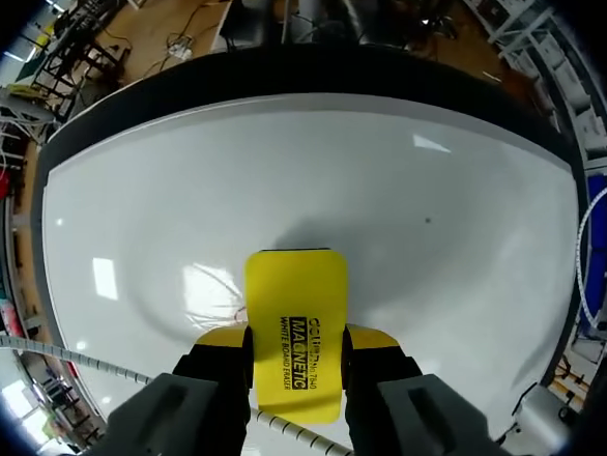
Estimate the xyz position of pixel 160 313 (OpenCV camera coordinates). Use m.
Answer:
(-0.119, 0.071, 0.143)

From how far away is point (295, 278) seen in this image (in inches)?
3.59

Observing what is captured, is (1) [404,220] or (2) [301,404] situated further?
(1) [404,220]

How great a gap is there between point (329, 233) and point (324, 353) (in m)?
0.07

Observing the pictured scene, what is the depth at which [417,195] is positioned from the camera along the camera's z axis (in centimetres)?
13.7

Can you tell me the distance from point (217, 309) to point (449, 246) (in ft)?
0.58

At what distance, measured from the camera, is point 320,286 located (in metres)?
0.09

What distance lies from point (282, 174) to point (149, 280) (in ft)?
0.45

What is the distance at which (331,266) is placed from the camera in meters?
0.09

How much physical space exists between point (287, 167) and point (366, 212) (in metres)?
0.06

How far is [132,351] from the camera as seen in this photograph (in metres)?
0.14

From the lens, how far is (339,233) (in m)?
0.14

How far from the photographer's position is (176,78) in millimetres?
142

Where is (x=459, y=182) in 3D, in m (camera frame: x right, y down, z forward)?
(0.122, -0.036, 0.136)

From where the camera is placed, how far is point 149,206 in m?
0.14

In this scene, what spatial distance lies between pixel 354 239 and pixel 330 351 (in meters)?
0.07

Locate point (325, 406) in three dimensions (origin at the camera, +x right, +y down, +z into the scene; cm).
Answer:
(1.2, 9.2, 8.5)

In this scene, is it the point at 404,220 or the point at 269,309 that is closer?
the point at 269,309

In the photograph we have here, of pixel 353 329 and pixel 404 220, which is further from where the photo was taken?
pixel 404 220

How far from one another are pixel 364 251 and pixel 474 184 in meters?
0.11

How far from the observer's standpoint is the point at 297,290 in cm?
9.1
